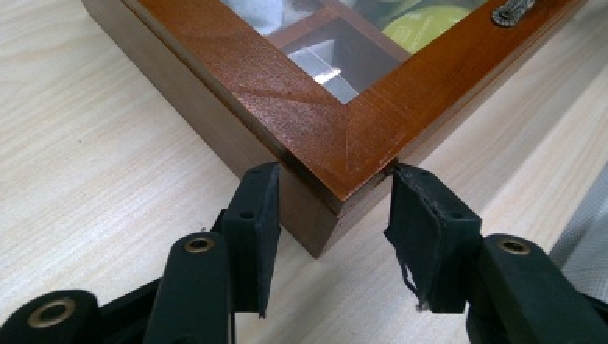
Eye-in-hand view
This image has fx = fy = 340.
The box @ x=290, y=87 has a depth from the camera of 3.7 in.
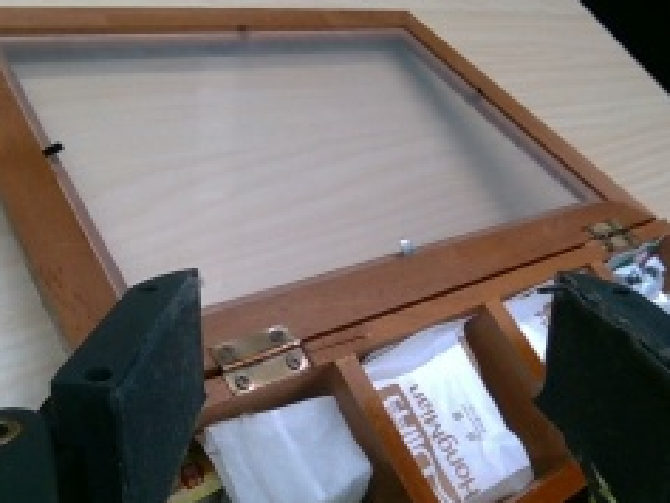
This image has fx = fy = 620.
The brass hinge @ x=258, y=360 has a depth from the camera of 6.4 in.
